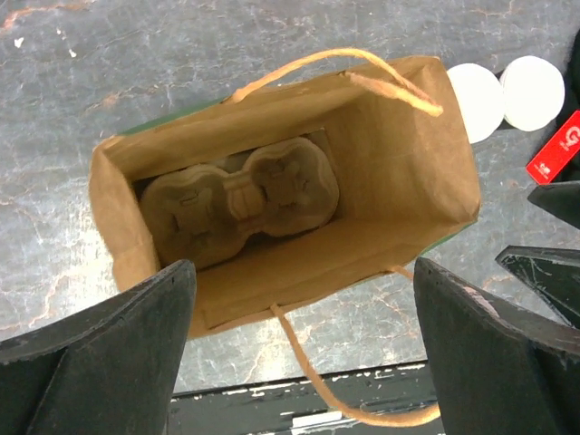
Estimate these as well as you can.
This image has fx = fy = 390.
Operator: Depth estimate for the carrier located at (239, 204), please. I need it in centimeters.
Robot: 43.0 cm
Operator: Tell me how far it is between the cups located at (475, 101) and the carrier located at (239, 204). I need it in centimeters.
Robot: 29.0 cm
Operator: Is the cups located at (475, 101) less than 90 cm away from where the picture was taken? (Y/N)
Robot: Y
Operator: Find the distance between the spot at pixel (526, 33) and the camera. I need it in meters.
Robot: 0.601 m
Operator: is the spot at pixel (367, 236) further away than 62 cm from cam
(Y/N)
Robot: N
